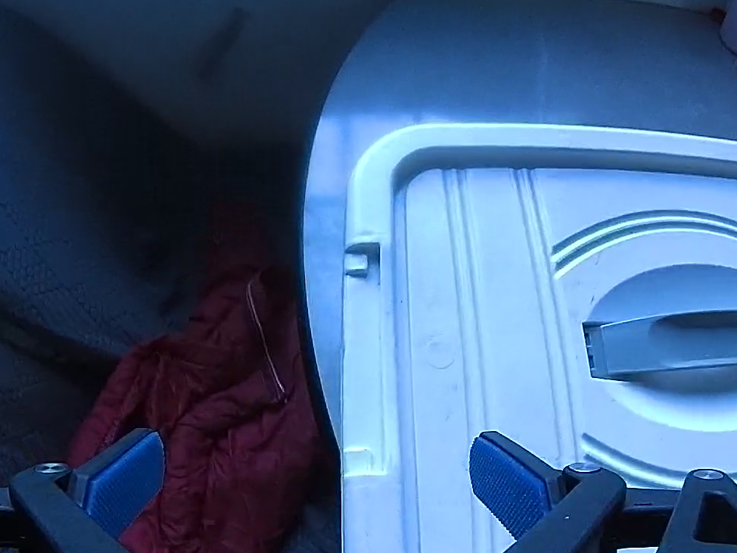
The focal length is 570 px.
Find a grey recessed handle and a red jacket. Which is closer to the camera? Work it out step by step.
Grey recessed handle: pixel (733, 337), depth ≈ 20.9 cm
Red jacket: pixel (224, 398), depth ≈ 64.9 cm
Comparison: 20.9 < 64.9
Closer: grey recessed handle
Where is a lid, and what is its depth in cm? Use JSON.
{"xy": [653, 306], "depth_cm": 22.1}
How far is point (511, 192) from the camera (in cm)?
25.5
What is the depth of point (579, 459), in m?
0.20
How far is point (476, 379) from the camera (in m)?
0.22
